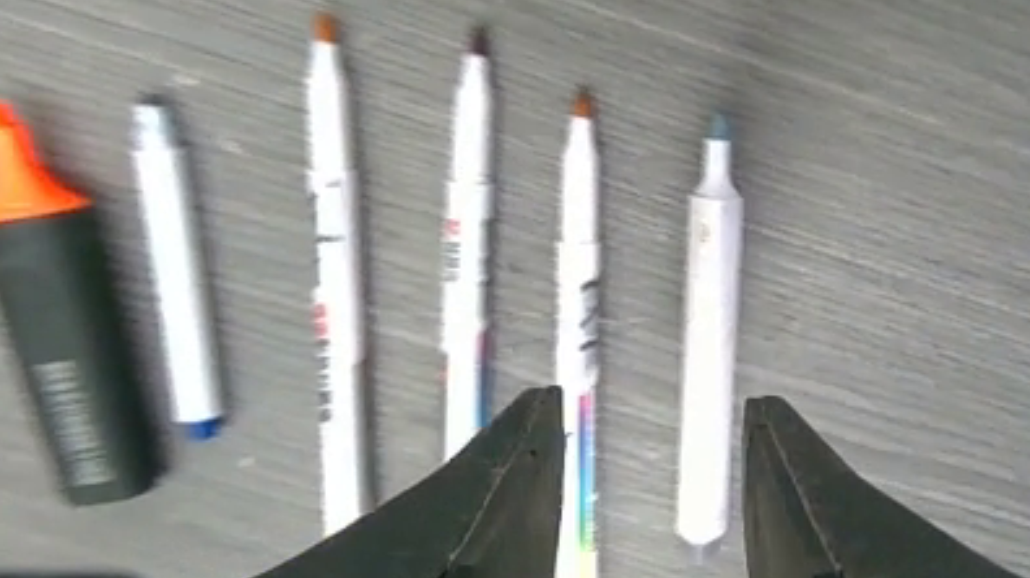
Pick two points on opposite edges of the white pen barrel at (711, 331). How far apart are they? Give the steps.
Physical size: about 8.7 cm
Edge pixels: (702, 545), (717, 199)
Apparent size = sqrt((717 - 702)^2 + (545 - 199)^2) = 346 px
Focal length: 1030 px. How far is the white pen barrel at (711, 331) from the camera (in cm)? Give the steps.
Distance = focal length * physical size / apparent size = 1030 * 8.7 / 346 = 25.9 cm
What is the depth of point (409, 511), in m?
0.098
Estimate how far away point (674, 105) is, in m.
0.243
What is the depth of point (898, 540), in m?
0.089
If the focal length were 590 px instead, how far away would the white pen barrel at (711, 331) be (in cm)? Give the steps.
Distance = focal length * physical size / apparent size = 590 * 8.7 / 346 = 14.8 cm
